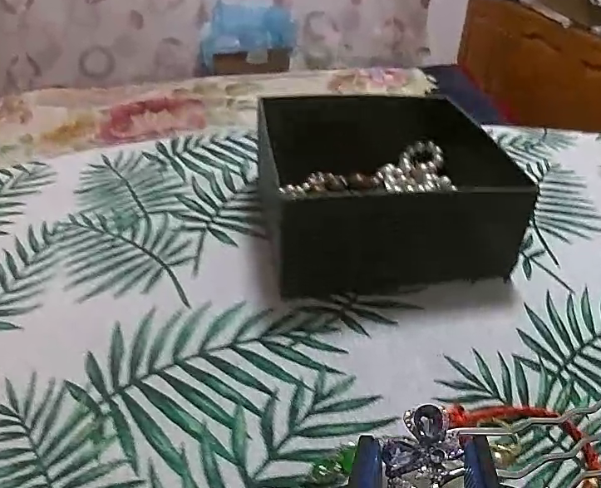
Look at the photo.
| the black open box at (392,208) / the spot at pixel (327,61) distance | 206.2 cm |
